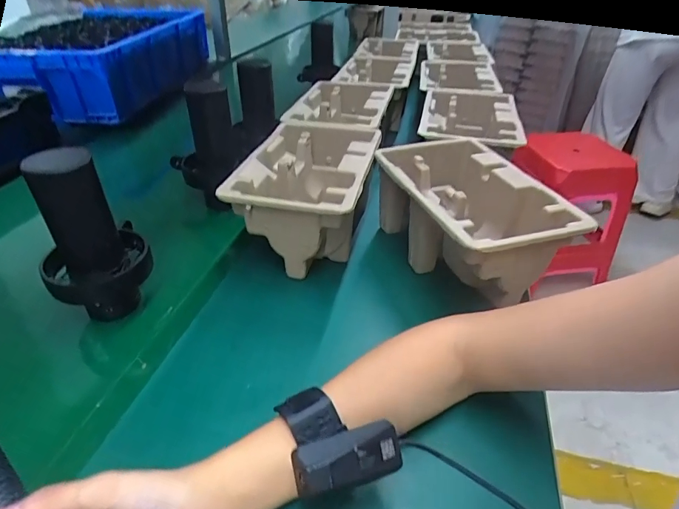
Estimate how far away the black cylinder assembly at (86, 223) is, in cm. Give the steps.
Edge pixels: (27, 156), (128, 314)
Physical span ≈ 18.9 cm
Apparent span = √((128 - 27)² + (314 - 156)²) = 188 px
Focal length ≈ 420 px
Depth = focal length · physical span / apparent span = 420 · 18.9 / 188 = 42.2 cm
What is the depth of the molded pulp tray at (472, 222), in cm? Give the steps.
Edge pixels: (374, 155), (546, 270)
Physical span ≈ 24.4 cm
Apparent span = √((546 - 374)² + (270 - 155)²) = 207 px
Depth = focal length · physical span / apparent span = 420 · 24.4 / 207 = 49.5 cm
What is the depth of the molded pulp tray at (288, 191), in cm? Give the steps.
Edge pixels: (215, 195), (365, 195)
Physical span ≈ 19.4 cm
Apparent span = 365 - 215 = 150 px
Depth = focal length · physical span / apparent span = 420 · 19.4 / 150 = 54.3 cm
